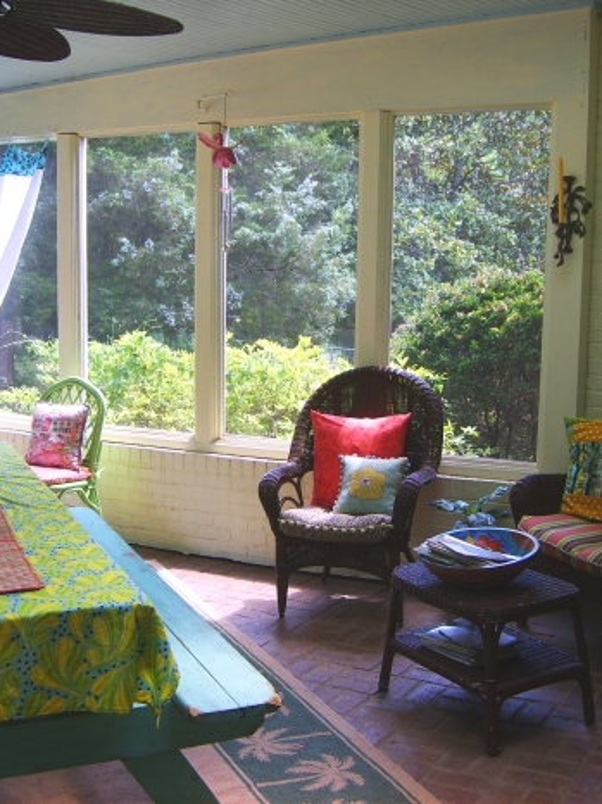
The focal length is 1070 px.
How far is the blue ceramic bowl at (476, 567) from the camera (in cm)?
341.3
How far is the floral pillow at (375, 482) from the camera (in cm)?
445.3
